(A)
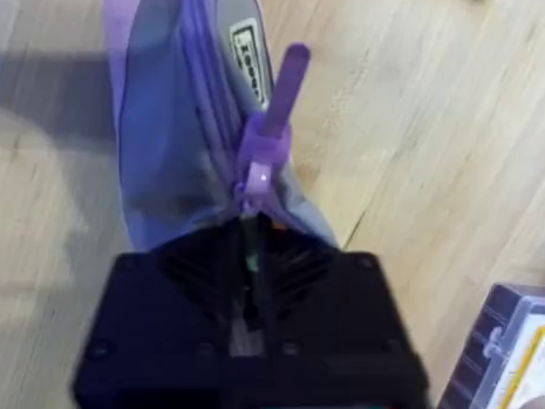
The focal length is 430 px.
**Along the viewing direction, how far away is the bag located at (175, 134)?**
About 18.2 cm from the camera.

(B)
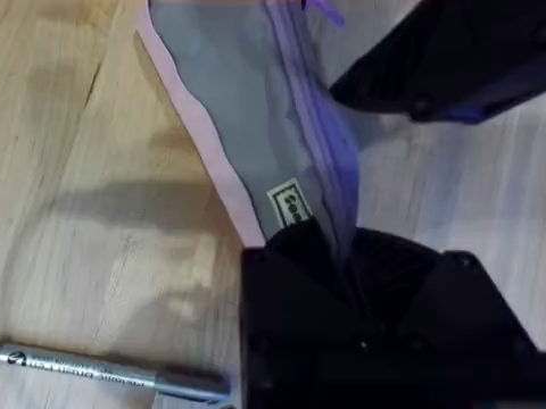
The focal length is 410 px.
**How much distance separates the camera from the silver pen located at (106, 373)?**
Estimated at 23.3 cm.

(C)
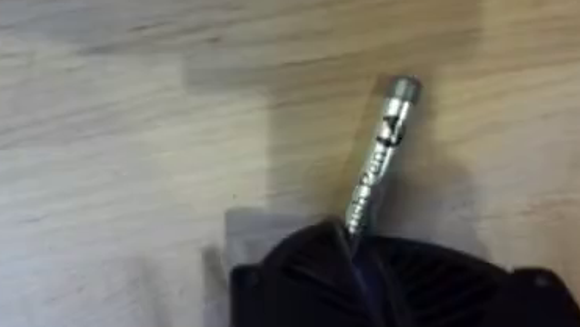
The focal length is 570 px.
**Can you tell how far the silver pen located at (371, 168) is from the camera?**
The depth is 20.4 cm.

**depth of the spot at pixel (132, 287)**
Somewhere near 20.0 cm.

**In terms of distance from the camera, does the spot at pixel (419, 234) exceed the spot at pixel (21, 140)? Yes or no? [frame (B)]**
Yes.

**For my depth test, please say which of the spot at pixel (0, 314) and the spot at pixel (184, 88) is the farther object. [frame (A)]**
The farther one is the spot at pixel (0, 314).

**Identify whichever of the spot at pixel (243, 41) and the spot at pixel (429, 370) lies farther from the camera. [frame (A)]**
The spot at pixel (429, 370), I'd say.

